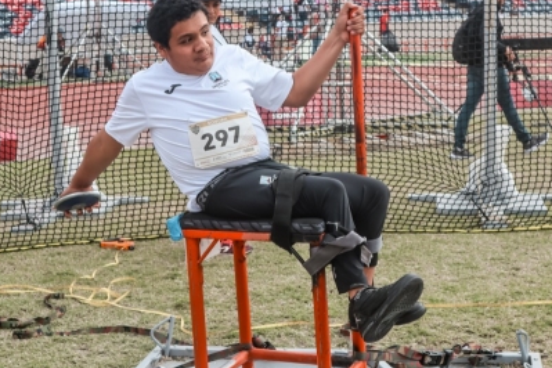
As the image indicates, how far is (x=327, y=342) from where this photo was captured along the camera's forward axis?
328 centimetres

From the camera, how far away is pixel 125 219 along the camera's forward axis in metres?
7.68

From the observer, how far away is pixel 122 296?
5610mm

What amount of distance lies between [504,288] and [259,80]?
8.05 feet

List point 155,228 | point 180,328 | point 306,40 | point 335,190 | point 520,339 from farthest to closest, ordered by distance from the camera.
point 306,40
point 155,228
point 180,328
point 520,339
point 335,190

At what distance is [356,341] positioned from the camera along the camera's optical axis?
3758 mm

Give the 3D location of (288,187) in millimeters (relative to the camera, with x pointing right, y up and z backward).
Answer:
(44, -12, -3273)

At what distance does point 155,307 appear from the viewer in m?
5.46

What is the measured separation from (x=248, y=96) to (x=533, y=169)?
20.8 feet

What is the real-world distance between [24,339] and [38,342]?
0.09 meters

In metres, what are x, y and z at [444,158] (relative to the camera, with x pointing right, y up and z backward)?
(1.80, 0.27, -9.90)

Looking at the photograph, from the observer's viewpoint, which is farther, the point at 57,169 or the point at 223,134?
the point at 57,169

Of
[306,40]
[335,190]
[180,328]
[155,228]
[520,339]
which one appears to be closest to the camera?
[335,190]

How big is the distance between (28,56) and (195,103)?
13.7 meters

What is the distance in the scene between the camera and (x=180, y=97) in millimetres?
3614

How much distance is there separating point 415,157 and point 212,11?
4.27 metres

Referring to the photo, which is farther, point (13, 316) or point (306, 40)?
point (306, 40)

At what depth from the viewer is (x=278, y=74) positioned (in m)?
3.79

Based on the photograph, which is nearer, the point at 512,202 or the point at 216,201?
the point at 216,201

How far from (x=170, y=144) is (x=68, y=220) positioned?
4.39m

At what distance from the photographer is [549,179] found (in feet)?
29.1

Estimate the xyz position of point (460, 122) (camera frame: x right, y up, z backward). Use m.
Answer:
(1.87, 0.62, -9.41)

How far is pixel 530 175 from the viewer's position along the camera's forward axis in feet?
29.6
